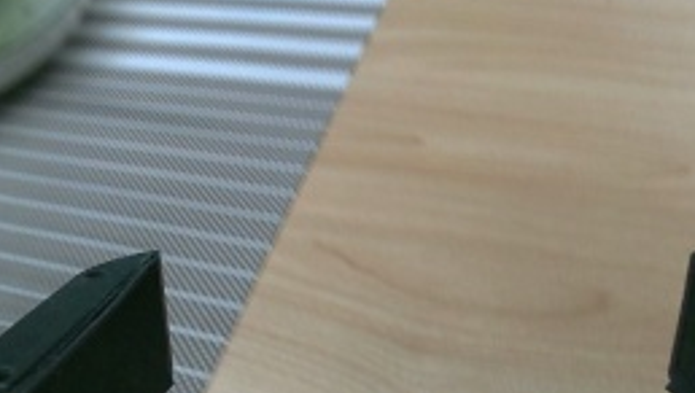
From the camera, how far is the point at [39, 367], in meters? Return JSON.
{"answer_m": 0.06}

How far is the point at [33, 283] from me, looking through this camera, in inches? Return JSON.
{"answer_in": 8}

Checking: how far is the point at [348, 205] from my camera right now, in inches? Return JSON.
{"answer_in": 9}

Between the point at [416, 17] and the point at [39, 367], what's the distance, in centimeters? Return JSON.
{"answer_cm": 26}

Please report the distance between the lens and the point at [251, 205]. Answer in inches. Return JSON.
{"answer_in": 9}

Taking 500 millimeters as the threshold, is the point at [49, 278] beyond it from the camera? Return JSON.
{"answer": false}

